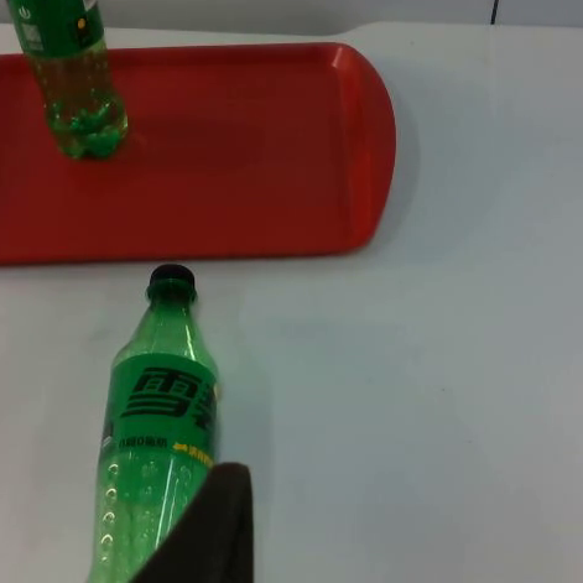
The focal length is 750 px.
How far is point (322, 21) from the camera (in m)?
0.74
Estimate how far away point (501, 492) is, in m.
0.41
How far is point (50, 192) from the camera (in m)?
0.59
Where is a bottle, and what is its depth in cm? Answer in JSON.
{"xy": [58, 25], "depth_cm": 52.1}
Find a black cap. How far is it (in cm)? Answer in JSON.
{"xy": [166, 272], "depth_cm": 47.7}
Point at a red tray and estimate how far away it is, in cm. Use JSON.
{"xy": [256, 152], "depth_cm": 61.0}
